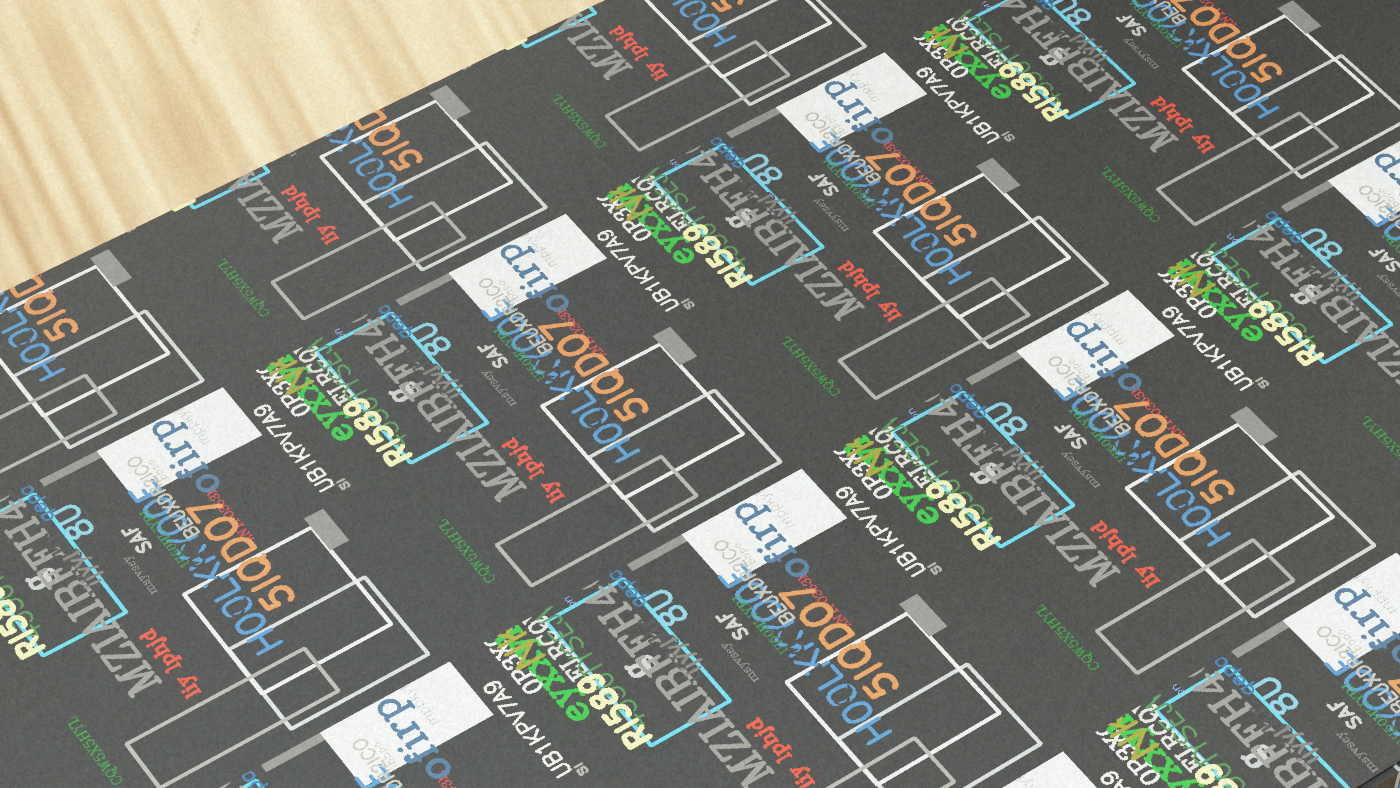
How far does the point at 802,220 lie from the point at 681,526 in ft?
0.184

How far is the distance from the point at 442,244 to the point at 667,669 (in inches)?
3.07

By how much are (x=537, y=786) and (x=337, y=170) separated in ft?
0.352

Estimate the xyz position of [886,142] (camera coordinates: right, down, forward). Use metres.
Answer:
(0.026, -0.035, 0.590)

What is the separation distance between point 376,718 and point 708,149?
10.6 cm

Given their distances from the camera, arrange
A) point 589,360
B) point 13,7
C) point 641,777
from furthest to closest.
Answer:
point 13,7 > point 589,360 > point 641,777

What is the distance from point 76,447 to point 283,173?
0.055 meters

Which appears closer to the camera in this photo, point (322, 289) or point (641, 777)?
point (641, 777)

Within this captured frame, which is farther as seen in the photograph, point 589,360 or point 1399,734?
point 589,360

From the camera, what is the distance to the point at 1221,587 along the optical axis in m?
0.541

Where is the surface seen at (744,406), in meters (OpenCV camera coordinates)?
(0.006, 0.002, 0.559)

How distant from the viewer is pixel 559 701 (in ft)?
1.732

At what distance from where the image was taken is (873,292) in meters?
0.572

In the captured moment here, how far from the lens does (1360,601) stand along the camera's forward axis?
1.771ft

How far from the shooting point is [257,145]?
60.8cm

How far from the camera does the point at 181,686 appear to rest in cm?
52.8

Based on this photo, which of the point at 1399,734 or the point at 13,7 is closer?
the point at 1399,734

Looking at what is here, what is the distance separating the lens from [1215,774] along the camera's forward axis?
52.2cm

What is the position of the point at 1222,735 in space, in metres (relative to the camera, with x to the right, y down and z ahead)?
(0.065, 0.042, 0.526)

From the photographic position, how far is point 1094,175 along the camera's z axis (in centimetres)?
58.7

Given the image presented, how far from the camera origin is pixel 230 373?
1.842ft

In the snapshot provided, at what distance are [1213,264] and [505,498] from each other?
0.104 meters

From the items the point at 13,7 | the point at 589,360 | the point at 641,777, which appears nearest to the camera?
the point at 641,777
